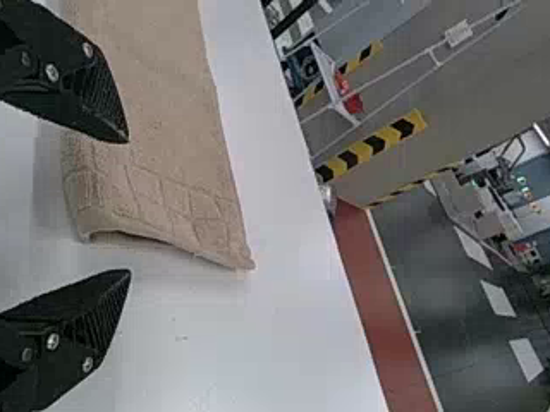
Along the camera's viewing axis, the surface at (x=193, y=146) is 0.3 metres out.
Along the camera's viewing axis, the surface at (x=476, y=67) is 2.0 metres out.
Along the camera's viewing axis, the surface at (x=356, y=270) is 2.5 metres out.
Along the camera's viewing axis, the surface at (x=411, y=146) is 2.4 metres out.
